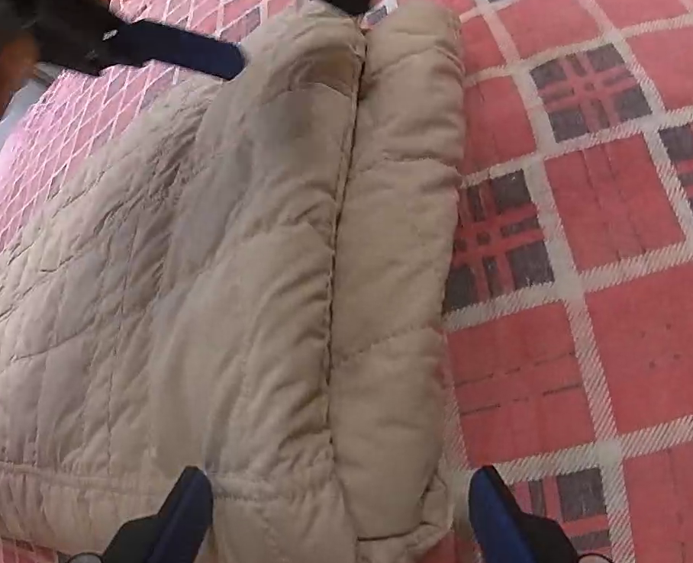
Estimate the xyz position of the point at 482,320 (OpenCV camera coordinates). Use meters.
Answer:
(0.044, 0.012, 0.145)

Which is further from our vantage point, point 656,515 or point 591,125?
point 591,125

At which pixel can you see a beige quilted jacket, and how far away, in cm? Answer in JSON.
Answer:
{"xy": [202, 287], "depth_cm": 14.6}

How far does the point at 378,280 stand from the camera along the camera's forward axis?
126 millimetres

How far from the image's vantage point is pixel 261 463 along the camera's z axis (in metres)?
0.107

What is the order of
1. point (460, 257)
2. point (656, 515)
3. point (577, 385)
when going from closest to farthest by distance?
point (656, 515), point (577, 385), point (460, 257)

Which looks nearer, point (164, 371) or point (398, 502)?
point (398, 502)

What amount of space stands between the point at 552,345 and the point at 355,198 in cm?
7.4

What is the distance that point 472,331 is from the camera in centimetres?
14.5

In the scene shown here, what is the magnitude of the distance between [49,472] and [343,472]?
0.158 m

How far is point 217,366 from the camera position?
5.03 inches

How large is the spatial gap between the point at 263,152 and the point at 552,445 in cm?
12.9

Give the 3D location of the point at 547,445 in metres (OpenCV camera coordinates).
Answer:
(0.058, 0.045, 0.119)

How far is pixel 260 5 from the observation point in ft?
1.044

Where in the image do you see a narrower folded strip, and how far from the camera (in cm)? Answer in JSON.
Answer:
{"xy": [401, 256], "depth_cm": 12.7}

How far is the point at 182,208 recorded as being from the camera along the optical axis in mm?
176

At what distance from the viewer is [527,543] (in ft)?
0.251

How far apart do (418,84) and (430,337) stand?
0.087 metres

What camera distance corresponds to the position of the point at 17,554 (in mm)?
258
